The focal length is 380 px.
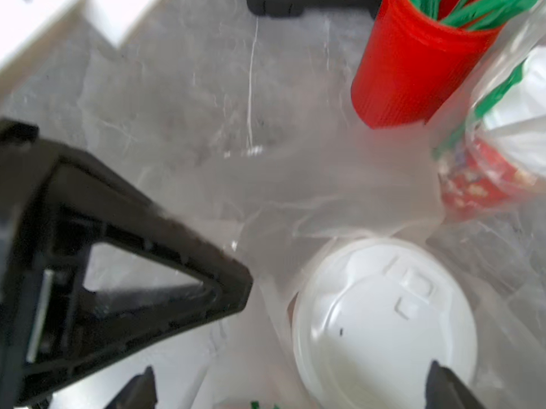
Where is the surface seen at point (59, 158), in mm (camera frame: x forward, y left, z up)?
(121, 67, 14)

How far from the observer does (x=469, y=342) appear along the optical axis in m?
0.176

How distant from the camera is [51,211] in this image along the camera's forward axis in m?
0.104

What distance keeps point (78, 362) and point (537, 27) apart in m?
0.285

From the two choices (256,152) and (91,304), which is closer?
(91,304)

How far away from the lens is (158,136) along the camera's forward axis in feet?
1.356

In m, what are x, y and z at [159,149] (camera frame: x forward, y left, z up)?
(0.408, 0.121, 0.056)

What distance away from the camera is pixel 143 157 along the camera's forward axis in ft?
1.323

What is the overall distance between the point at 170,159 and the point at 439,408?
1.188 feet

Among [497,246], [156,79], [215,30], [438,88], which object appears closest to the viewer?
[438,88]

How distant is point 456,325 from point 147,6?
174 millimetres

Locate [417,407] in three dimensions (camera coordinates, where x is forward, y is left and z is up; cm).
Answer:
(17.0, -6.3, -8.2)

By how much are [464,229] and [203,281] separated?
0.344 metres

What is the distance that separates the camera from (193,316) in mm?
148

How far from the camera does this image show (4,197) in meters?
0.086

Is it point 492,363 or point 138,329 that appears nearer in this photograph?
point 138,329

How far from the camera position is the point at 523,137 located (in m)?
0.218

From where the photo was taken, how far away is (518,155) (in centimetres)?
23.4

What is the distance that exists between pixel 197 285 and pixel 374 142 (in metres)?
0.325

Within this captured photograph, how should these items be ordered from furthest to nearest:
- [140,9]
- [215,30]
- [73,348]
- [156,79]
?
[215,30] → [156,79] → [73,348] → [140,9]

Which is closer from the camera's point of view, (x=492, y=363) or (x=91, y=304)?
(x=91, y=304)

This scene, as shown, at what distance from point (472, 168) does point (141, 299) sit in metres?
0.247

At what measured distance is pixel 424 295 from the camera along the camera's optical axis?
18.1 centimetres
